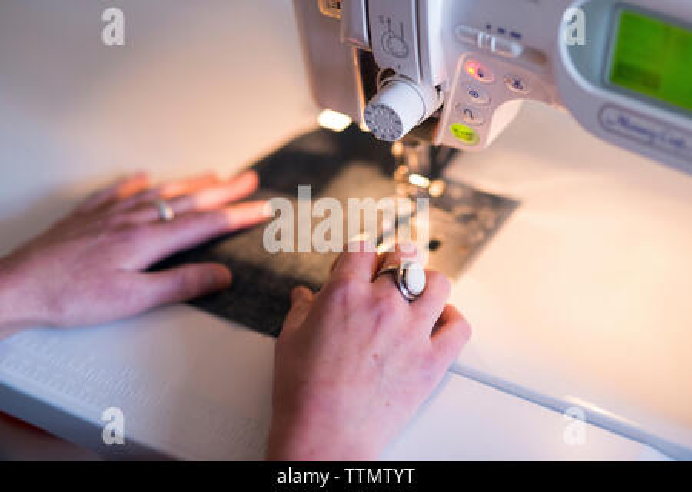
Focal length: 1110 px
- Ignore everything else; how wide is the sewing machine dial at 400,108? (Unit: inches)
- 0.8 inches
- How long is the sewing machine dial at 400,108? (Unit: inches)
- 1.2 inches
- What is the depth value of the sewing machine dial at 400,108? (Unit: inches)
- 16.9 inches
